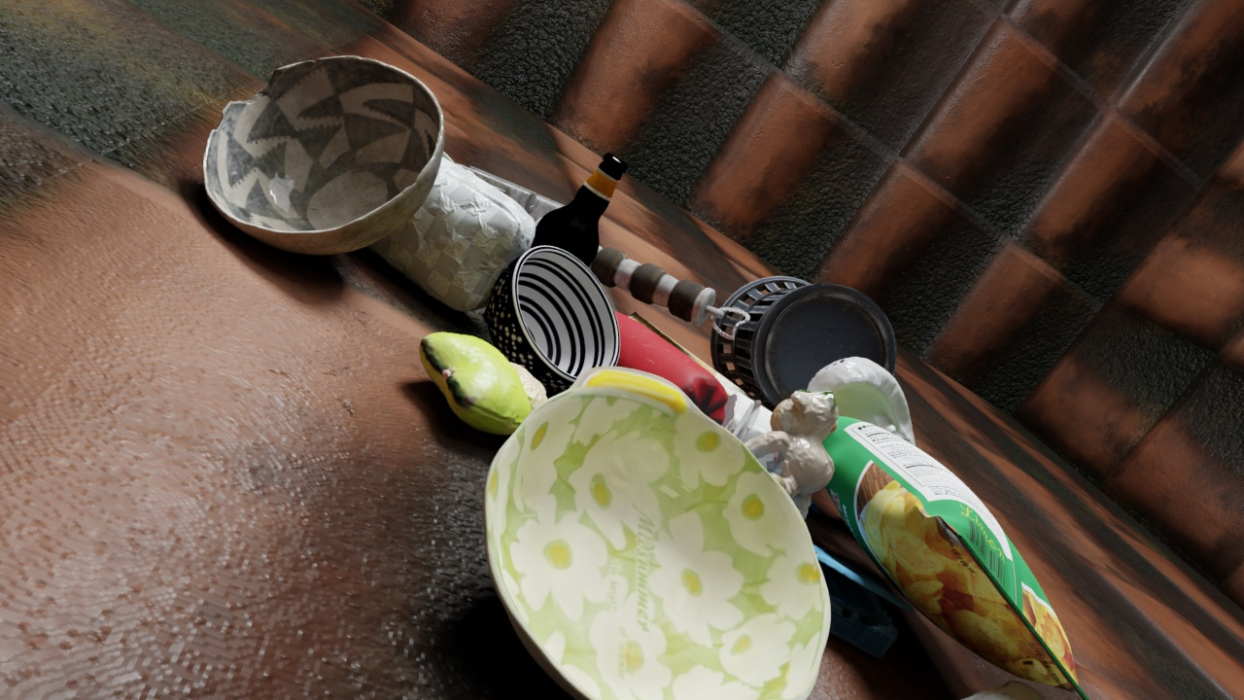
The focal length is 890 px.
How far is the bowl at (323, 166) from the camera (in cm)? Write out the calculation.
Edges: (203, 155), (443, 154)
True size across the view ~ 18.4 cm
Size in pixels = sqrt((443 - 203)**2 + (155 - 154)**2) = 240 px
Distance from the camera = focal length * true size / size in pixels = 890 * 18.4 / 240 = 68.2 cm
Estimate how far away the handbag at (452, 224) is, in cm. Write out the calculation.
Edges: (499, 188), (421, 289)
True size across the view ~ 11.2 cm
Size in pixels = sqrt((499 - 421)**2 + (289 - 188)**2) = 128 px
Distance from the camera = focal length * true size / size in pixels = 890 * 11.2 / 128 = 77.9 cm
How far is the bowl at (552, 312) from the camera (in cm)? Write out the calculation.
Edges: (512, 261), (616, 365)
True size across the view ~ 12.1 cm
Size in pixels = sqrt((616 - 512)**2 + (365 - 261)**2) = 147 px
Distance from the camera = focal length * true size / size in pixels = 890 * 12.1 / 147 = 73.3 cm
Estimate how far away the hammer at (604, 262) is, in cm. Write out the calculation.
Edges: (471, 169), (749, 319)
True size across the view ~ 32.1 cm
Size in pixels = sqrt((749 - 471)**2 + (319 - 169)**2) = 316 px
Distance from the camera = focal length * true size / size in pixels = 890 * 32.1 / 316 = 90.4 cm
